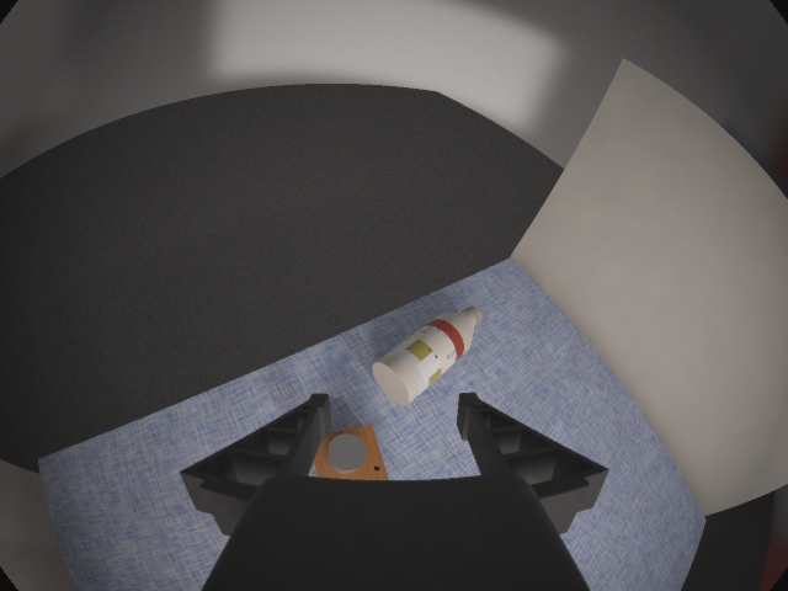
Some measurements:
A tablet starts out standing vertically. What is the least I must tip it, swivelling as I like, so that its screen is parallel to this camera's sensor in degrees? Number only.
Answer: 49
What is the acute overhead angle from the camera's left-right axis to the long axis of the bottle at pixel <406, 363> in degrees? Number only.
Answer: 43
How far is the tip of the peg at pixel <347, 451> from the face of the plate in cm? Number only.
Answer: 4.2
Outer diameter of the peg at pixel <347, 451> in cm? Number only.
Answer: 3.4
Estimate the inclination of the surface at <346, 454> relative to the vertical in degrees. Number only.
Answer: 90
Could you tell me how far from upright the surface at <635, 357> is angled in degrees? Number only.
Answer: 0
